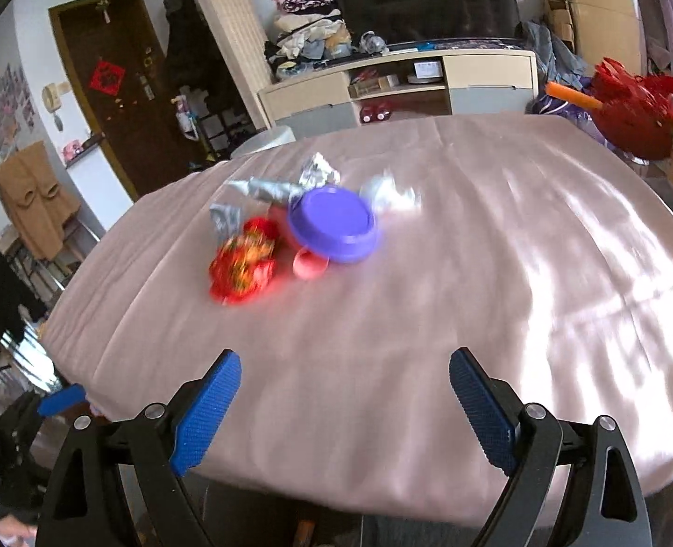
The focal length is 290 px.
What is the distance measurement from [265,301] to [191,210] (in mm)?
293

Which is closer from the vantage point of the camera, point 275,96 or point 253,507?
point 253,507

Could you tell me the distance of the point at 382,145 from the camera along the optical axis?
379 millimetres

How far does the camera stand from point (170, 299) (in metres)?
0.264

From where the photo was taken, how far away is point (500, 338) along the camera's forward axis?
14.1 centimetres

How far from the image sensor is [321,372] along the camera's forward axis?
6.43 inches

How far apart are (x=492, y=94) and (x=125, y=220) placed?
1.540 m

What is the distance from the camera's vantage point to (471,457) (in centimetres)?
10.3

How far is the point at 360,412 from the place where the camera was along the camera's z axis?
0.455 ft

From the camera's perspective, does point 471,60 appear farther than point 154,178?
No

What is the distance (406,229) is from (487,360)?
0.428ft

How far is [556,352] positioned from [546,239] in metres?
0.097

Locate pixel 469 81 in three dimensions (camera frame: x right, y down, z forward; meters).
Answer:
(0.621, -0.913, 1.028)

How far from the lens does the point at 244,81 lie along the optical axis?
48.25 inches

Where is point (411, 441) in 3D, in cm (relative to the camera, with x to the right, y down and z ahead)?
(3.6, 8.2, 12.0)

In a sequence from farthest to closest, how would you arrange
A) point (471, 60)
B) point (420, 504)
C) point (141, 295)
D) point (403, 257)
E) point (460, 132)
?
point (471, 60) > point (460, 132) > point (141, 295) > point (403, 257) > point (420, 504)

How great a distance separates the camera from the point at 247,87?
49.24 inches

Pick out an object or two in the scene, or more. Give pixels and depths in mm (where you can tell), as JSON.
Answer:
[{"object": "red wrapper", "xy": [243, 261], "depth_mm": 211}, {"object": "red basket", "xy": [633, 105]}, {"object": "small pink cap", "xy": [309, 263], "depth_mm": 224}, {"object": "purple lid", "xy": [331, 223], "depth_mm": 213}, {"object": "dark door", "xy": [115, 91]}]
